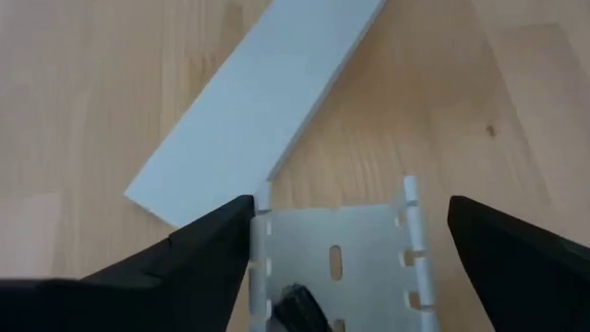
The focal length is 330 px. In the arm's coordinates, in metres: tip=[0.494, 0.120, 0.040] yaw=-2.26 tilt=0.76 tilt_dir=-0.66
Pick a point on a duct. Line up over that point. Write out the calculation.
Duct: pixel (335, 262)
Spot straight below the gripper: (354, 227)
Gap right in the picture ≈ -0.008 m
Gap up in the picture ≈ -0.013 m
Picture right, in the arm's axes = (cos(yaw), sin(yaw)) = (cos(-2.26), sin(-2.26)) = (-0.636, -0.772)
Picture up, in the arm's axes = (-sin(yaw), cos(yaw)) = (0.772, -0.636)
Move = gap right × picture right + gap up × picture up = -0.008 × (-0.636, -0.772) + (-0.013) × (0.772, -0.636) = (-0.005, 0.014) m
Goal = tip + move = (0.494, 0.120) + (-0.005, 0.014) = (0.489, 0.134) m
Length of the move = √((-0.005)² + 0.014²) = 0.015 m
Lined up before the move (within 0.02 m)? 0.015 < 0.02, so yes
